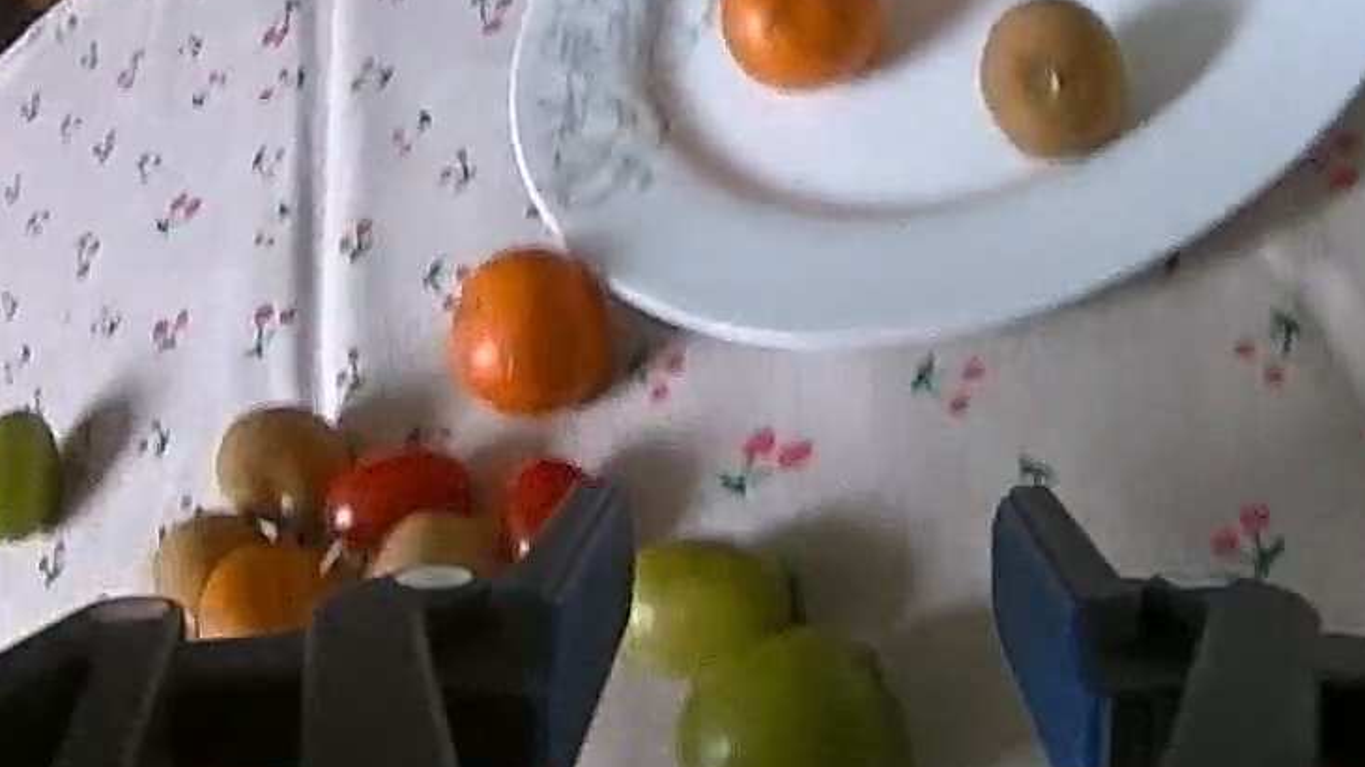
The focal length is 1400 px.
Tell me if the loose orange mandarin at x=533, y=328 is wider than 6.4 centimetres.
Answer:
No
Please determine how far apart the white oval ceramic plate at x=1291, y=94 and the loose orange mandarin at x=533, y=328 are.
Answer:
Best guess: 142 millimetres.
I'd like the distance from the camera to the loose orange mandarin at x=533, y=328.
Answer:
I'd say 255 millimetres.
